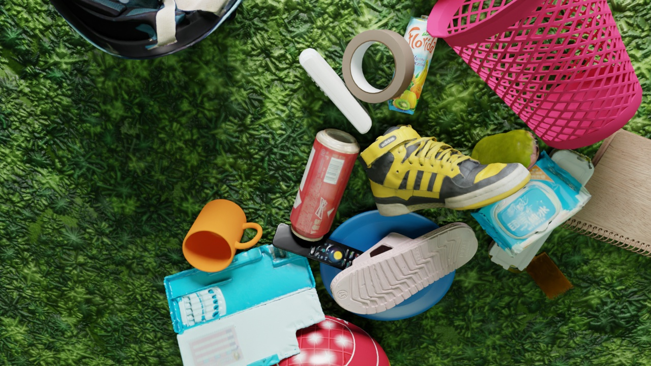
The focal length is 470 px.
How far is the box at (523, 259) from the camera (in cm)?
71.9
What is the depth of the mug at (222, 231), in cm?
73.5
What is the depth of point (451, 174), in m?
0.586
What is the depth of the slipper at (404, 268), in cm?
73.1
